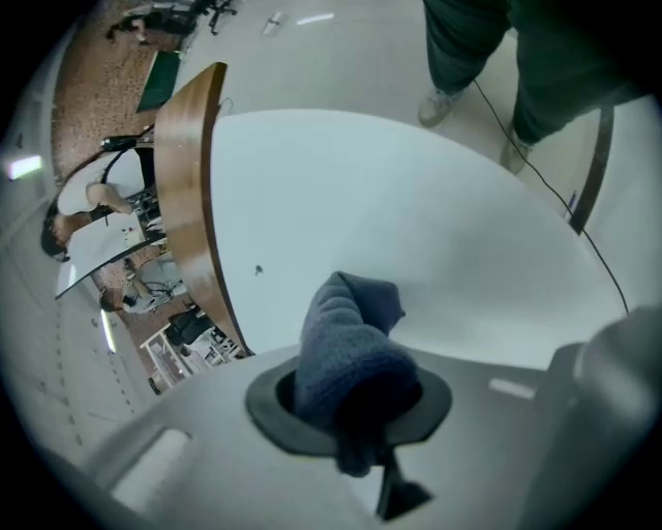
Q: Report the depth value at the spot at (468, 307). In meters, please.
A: 0.100 meters
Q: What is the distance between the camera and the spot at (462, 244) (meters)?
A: 0.086 meters
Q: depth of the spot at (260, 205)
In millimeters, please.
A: 147 millimeters
